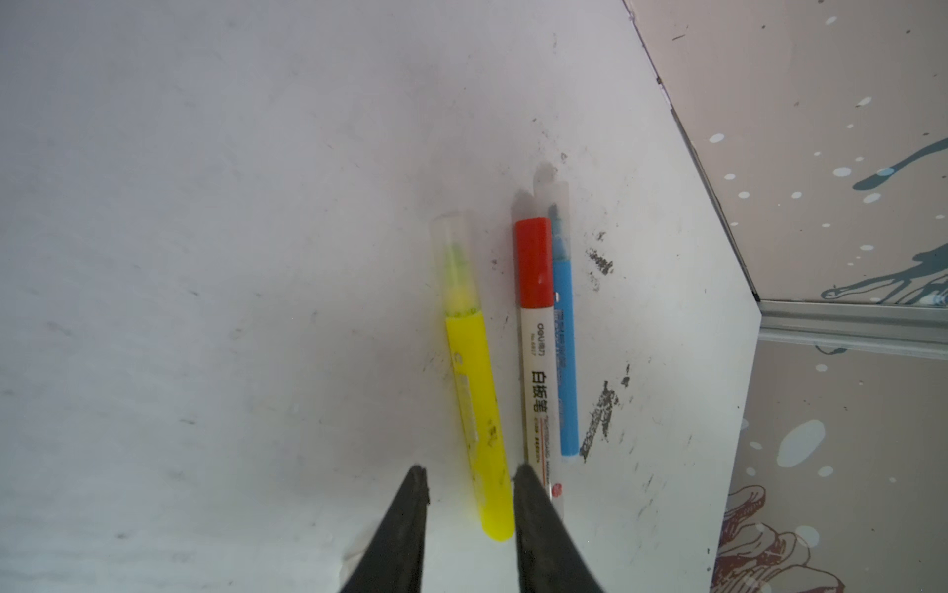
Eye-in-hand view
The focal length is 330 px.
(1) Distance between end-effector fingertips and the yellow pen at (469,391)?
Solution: 1.6 inches
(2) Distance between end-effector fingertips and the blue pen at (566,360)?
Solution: 3.3 inches
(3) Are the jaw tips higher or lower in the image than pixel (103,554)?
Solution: higher
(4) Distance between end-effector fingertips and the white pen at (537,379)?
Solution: 2.6 inches
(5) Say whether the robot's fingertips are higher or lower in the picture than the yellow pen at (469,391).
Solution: lower
